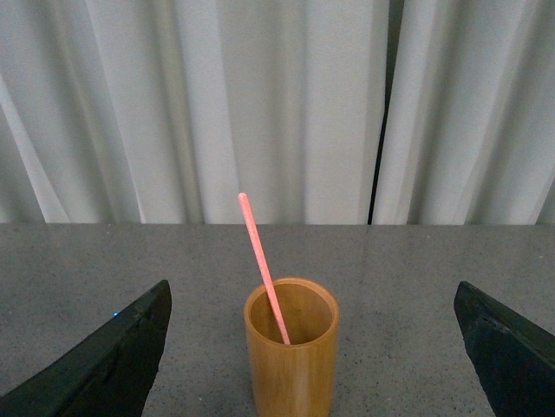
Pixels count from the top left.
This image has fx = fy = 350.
The cup lies roughly 0.21 m from the fingertips.
